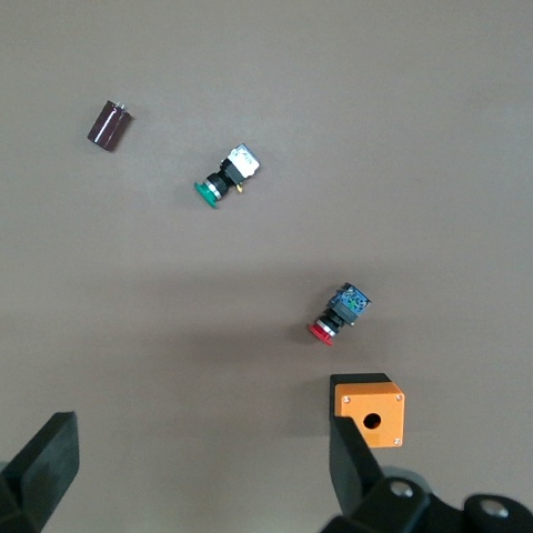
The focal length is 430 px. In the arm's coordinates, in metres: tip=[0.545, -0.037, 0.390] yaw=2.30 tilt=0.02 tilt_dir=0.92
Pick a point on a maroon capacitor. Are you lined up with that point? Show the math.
Maroon capacitor: pixel (111, 124)
Where the gripper would land: (223, 274)
Gap right in the image ≈ -0.129 m
Gap up in the image ≈ 0.182 m
Image right, in the arm's axes = (cos(yaw), sin(yaw)) = (cos(2.30), sin(2.30)) = (-0.666, 0.746)
Image up, in the arm's axes = (-sin(yaw), cos(yaw)) = (-0.746, -0.666)
Move = gap right × image right + gap up × image up = -0.129 × (-0.666, 0.746) + 0.182 × (-0.746, -0.666) = (-0.050, -0.217) m
New position = tip + move = (0.545, -0.037) + (-0.050, -0.217) = (0.495, -0.254) m
Distance to move = √((-0.050)² + (-0.217)²) = 0.223 m
Lined up (within 0.02 m)? 0.223 ≥ 0.02, so no
